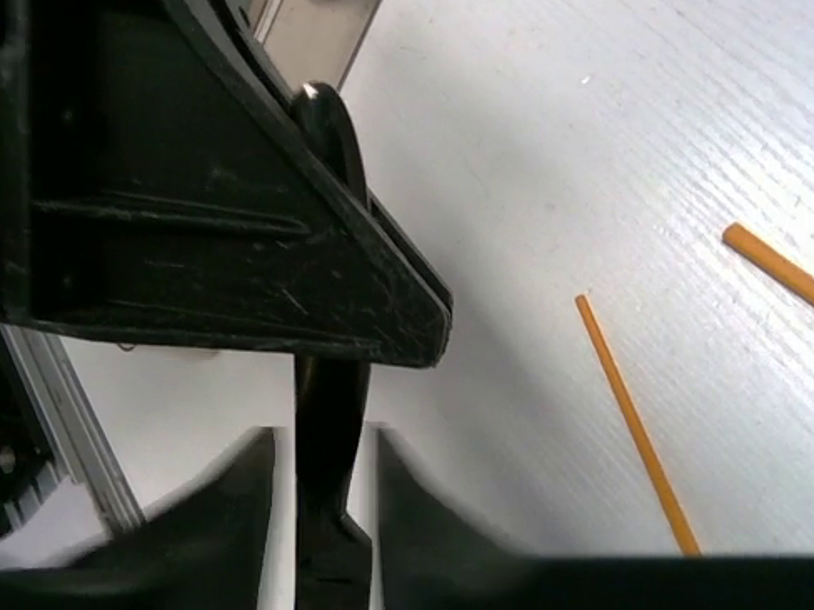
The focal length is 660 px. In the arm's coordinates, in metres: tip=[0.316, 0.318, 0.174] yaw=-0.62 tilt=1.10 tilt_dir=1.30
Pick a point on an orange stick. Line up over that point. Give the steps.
Orange stick: at (683, 534)
Going straight down, the gripper lands at: (540, 442)
Gap right in the image ≈ 0.054 m
Gap up in the image ≈ -0.034 m
Image right, in the arm's axes = (cos(yaw), sin(yaw)) = (cos(-0.62), sin(-0.62)) = (0.814, -0.581)
Image up, in the arm's axes = (-sin(yaw), cos(yaw)) = (0.581, 0.814)
Move = gap right × image right + gap up × image up = 0.054 × (0.814, -0.581) + (-0.034) × (0.581, 0.814) = (0.024, -0.059) m
New position = tip + move = (0.316, 0.318) + (0.024, -0.059) = (0.340, 0.259) m
Distance to move = √(0.024² + (-0.059)²) = 0.064 m
Lined up before moving (within 0.02 m)? 0.064 ≥ 0.02, so no
